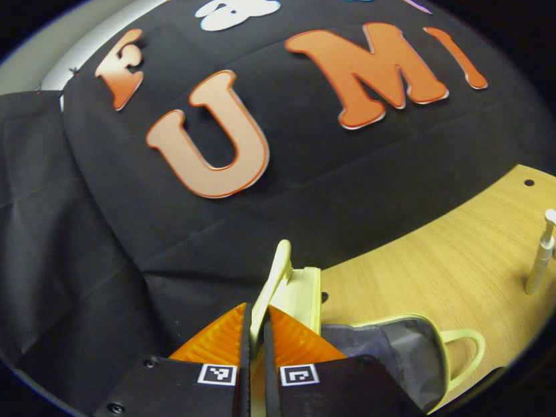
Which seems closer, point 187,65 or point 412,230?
point 187,65

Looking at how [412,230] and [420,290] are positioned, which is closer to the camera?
[420,290]

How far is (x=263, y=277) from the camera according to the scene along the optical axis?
0.667m

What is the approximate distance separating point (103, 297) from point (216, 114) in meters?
0.808

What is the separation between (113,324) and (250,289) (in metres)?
0.577

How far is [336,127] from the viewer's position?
47.8cm

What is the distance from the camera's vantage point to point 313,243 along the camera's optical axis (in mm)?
616

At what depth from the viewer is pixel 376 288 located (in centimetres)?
50.1

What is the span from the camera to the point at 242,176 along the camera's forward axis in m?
0.540

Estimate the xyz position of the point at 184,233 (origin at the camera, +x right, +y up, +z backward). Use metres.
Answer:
(-0.288, -0.087, -0.612)

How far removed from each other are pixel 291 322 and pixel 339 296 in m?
0.516

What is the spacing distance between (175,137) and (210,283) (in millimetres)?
546

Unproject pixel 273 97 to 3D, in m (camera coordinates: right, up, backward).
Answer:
(-0.004, 0.304, -0.454)

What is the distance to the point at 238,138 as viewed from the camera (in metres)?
0.498

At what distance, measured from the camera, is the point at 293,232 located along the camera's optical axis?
1.974 feet

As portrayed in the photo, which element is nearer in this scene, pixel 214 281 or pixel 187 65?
pixel 187 65

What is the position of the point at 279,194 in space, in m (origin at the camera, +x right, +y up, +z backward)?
(0.003, 0.040, -0.554)

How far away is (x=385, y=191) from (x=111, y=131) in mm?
868

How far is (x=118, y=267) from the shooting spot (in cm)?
57.1

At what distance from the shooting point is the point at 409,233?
1.964 feet

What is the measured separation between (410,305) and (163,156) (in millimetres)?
784
